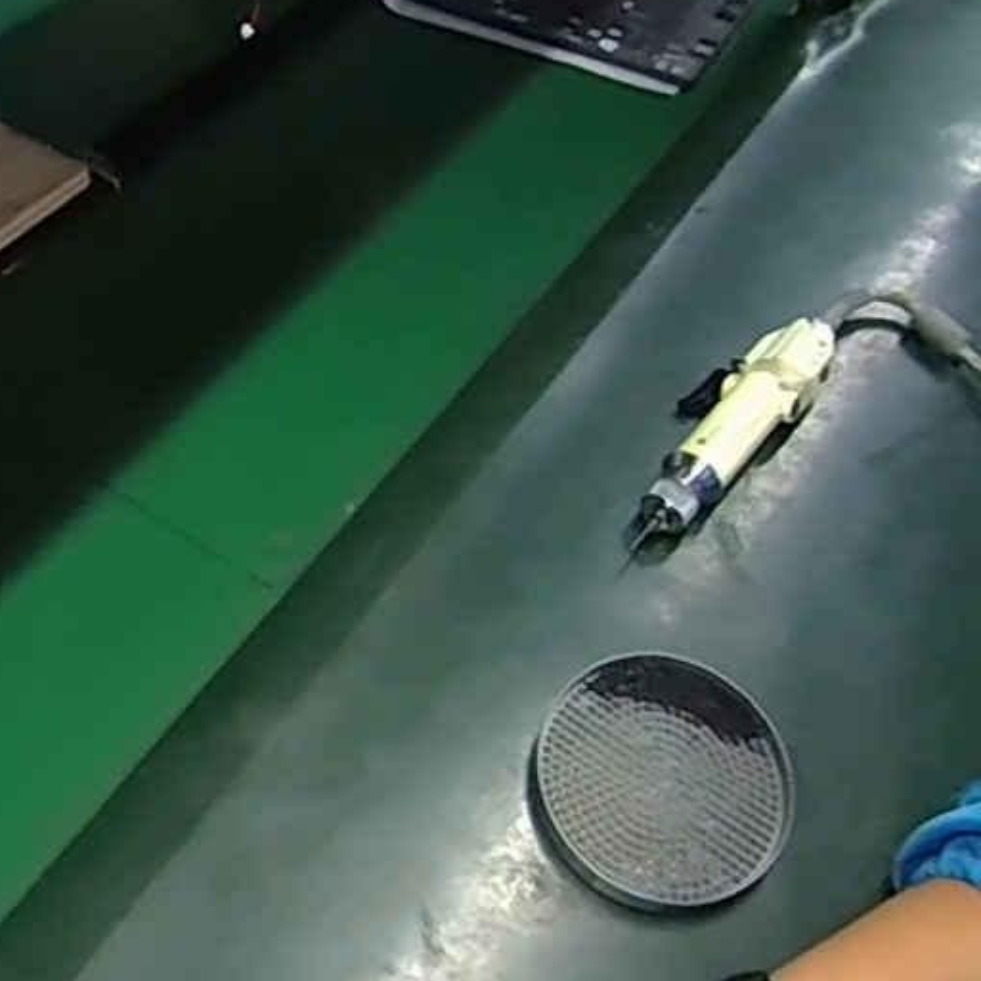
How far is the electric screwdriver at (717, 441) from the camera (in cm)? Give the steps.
Opposite edges: (835, 326), (626, 546)
Physical span parallel to the image plane ≈ 17.2 cm
Apparent span = √((835 − 626)² + (546 − 326)²) = 303 px
Focal length ≈ 1090 px
Distance = focal length × physical span / apparent span = 1090 × 17.2 / 303 = 61.9 cm
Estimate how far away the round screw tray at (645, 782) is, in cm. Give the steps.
Opposite edges: (528, 782), (794, 782)
Physical span parallel to the image plane ≈ 12.4 cm
Apparent span = 794 − 528 = 266 px
Distance = focal length × physical span / apparent span = 1090 × 12.4 / 266 = 50.8 cm
